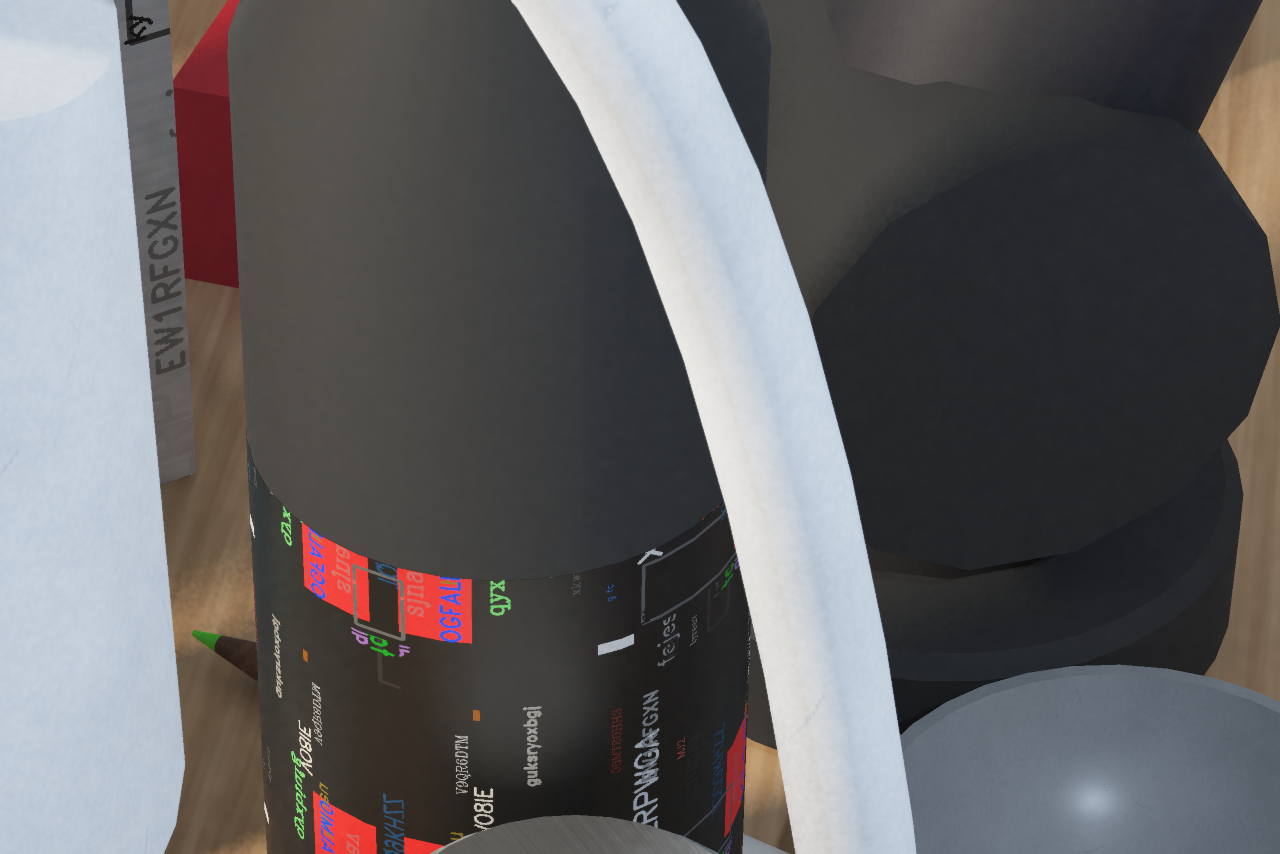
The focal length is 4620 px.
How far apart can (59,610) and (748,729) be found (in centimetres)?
52.6

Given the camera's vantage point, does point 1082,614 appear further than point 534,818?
Yes

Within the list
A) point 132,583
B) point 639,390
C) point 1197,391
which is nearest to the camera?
point 132,583

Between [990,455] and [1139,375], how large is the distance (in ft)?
0.11

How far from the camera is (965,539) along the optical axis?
922 millimetres

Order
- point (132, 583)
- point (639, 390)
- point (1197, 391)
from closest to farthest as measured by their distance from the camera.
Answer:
point (132, 583) → point (639, 390) → point (1197, 391)

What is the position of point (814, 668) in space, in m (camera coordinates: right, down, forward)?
(0.017, 0.023, 0.449)

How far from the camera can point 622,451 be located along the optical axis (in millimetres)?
752

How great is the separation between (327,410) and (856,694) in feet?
1.02

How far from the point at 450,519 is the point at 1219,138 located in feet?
1.42

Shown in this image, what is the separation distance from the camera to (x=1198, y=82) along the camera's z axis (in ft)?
2.94

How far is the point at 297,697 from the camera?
2.626 ft

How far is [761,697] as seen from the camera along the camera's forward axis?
0.95 meters

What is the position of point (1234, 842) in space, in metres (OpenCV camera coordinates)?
(0.119, 0.083, 0.926)

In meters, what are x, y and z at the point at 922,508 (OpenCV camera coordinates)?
(0.056, 0.016, 0.914)

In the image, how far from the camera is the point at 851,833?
46.2cm

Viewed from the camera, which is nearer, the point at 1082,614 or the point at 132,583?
the point at 132,583

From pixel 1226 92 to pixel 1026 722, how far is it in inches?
10.91

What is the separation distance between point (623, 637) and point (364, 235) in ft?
0.30

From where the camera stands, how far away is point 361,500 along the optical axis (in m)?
0.76

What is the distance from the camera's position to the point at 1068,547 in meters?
0.93

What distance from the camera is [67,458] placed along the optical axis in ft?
1.42
